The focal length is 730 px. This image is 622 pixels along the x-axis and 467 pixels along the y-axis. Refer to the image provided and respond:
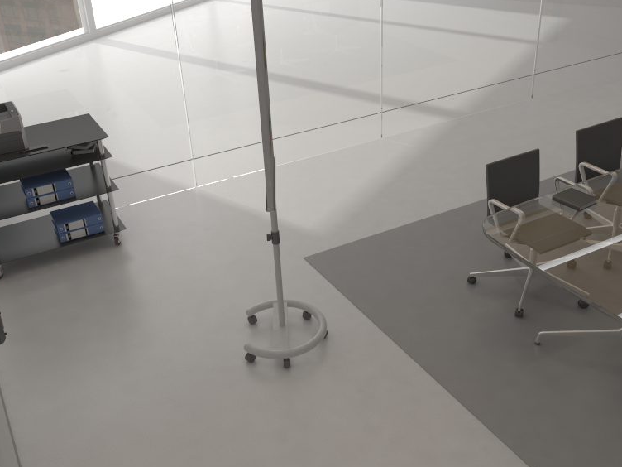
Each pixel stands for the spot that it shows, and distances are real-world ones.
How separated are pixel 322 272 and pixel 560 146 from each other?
9.56 feet

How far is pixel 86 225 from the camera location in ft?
17.1

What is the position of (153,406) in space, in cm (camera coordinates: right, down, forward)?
(-84, 92, 389)

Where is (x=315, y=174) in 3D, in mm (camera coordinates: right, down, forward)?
(39, -511, 6338)

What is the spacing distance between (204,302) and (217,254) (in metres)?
0.60

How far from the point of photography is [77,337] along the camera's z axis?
445cm

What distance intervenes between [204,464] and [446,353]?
58.8 inches

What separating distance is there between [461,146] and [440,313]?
2618mm

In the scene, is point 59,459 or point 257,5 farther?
point 59,459

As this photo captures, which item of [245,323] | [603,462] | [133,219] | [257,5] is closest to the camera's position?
[257,5]

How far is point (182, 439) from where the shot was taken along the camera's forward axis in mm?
3670

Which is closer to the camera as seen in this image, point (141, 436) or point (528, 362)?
point (141, 436)

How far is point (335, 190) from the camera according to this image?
19.9ft

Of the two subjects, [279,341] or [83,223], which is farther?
[83,223]

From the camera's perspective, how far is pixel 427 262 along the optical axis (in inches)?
197

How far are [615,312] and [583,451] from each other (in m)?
0.73

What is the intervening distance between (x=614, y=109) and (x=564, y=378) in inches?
168

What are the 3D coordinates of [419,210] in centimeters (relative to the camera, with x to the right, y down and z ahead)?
(84, -18, 567)

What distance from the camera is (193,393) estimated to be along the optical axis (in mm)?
3959

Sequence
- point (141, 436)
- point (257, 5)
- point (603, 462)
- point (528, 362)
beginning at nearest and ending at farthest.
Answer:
point (257, 5), point (603, 462), point (141, 436), point (528, 362)

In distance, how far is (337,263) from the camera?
504 centimetres

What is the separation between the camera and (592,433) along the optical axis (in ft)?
11.8

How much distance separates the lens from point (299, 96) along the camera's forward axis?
6343 mm
